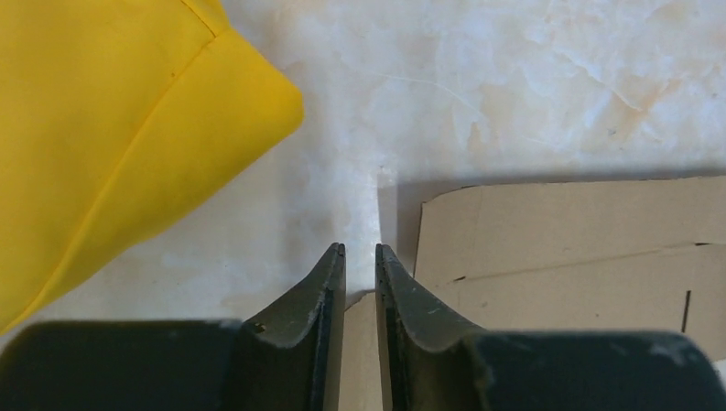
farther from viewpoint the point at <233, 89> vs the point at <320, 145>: point at <320, 145>
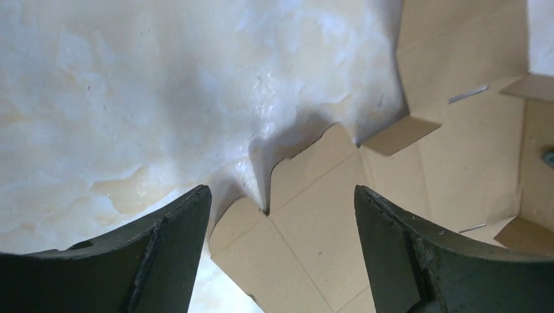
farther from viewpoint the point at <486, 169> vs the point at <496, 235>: point at <496, 235>
